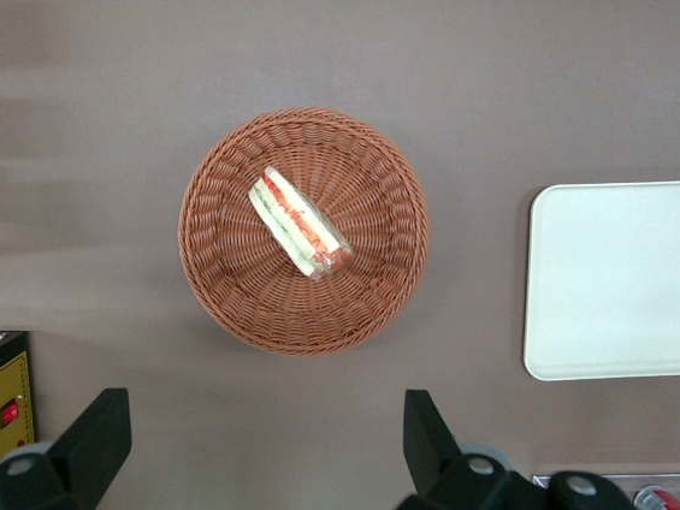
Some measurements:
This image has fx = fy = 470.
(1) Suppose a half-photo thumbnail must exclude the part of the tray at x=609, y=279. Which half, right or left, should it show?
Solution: Left
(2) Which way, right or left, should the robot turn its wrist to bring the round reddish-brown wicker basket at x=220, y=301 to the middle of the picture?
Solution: Left
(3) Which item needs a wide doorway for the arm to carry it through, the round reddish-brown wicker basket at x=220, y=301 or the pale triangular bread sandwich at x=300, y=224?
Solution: The round reddish-brown wicker basket
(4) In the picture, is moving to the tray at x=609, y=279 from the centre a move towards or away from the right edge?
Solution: Towards
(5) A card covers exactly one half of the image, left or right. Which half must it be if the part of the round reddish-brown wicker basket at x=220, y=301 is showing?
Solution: Right
